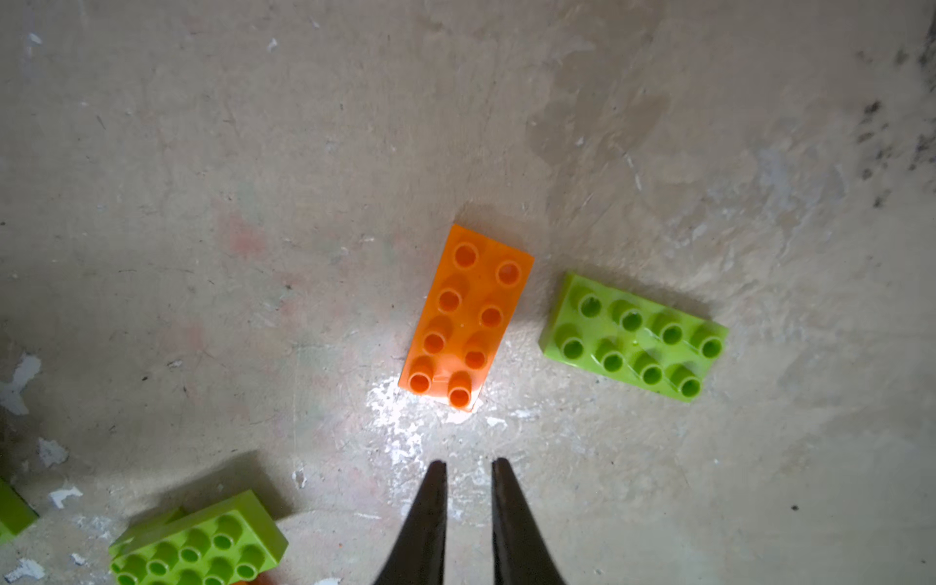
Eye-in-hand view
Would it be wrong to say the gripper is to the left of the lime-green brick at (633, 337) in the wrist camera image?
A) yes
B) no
B) no
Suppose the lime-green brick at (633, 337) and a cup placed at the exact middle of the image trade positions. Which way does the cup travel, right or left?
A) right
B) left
A) right
